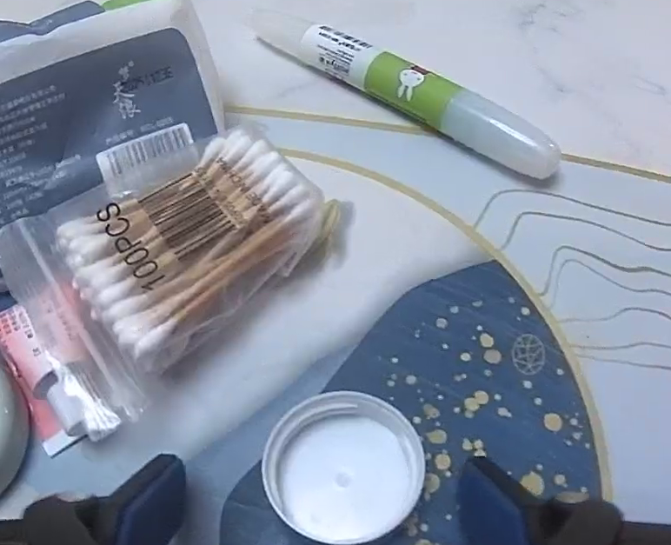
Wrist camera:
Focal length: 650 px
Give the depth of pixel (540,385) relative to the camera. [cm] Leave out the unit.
18.1

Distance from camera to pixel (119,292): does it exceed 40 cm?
Nope

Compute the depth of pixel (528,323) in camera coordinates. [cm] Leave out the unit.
19.3

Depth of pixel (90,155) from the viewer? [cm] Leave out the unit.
19.9

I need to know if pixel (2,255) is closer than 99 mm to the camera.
Nope

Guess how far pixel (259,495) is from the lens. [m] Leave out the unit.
0.164

